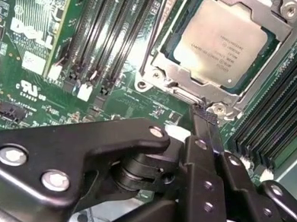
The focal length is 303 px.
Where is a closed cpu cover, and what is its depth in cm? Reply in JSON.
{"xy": [163, 65], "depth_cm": 18.0}
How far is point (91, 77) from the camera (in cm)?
18.4
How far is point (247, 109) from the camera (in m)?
0.199
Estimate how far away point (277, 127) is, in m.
0.205
